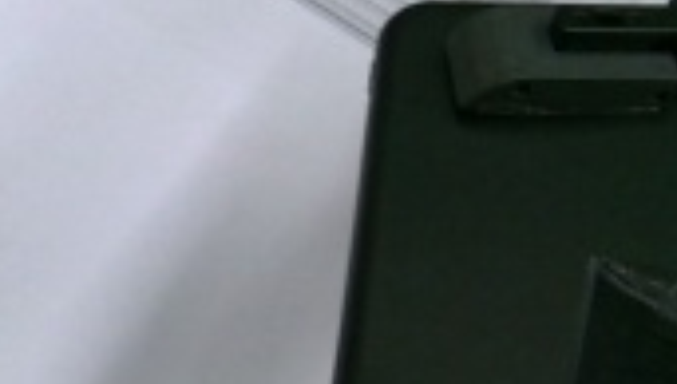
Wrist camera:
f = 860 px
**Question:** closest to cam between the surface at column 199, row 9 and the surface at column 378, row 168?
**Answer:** The surface at column 378, row 168

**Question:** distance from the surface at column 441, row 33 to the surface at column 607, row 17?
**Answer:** 0.032m

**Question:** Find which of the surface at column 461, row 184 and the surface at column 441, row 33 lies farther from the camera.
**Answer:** The surface at column 441, row 33

